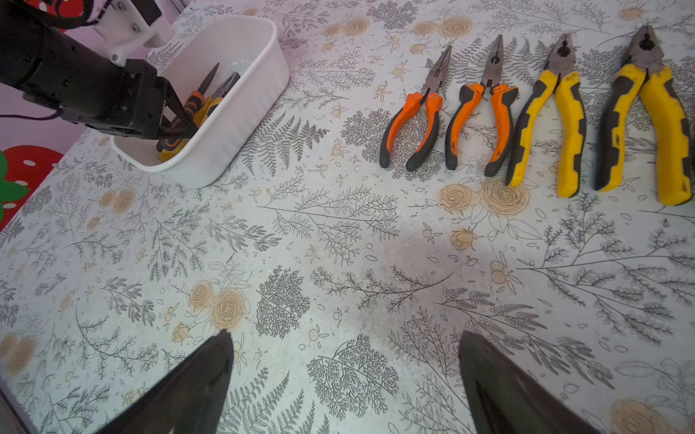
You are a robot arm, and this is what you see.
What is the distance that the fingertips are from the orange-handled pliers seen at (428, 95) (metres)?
Approx. 0.262 m
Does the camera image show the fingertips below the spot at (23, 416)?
No
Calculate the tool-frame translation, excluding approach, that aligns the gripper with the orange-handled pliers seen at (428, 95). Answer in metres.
0.093 m right, then 0.076 m up
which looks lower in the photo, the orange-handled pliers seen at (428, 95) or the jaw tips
The jaw tips
